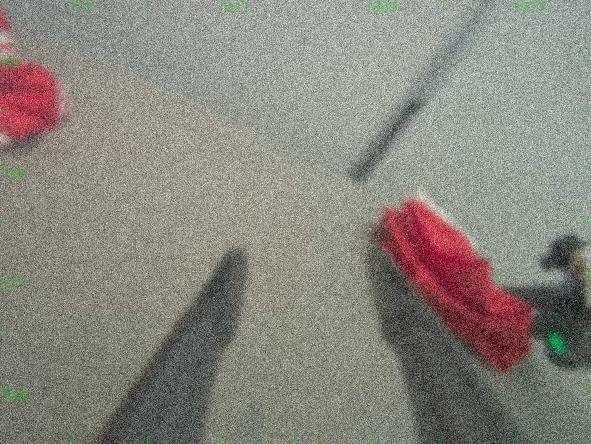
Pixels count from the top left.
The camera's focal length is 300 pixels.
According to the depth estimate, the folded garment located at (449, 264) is 11.1 inches from the camera.
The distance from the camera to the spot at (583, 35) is 24.0 inches.
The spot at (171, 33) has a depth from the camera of 23.7 inches.
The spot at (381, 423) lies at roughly 7.4 inches from the camera.
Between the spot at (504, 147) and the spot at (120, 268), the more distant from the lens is the spot at (504, 147).
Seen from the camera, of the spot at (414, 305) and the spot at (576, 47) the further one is the spot at (576, 47).
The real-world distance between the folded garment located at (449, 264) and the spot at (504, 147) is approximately 26.8 inches.
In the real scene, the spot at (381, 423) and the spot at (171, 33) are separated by 28.0 inches, point to point.
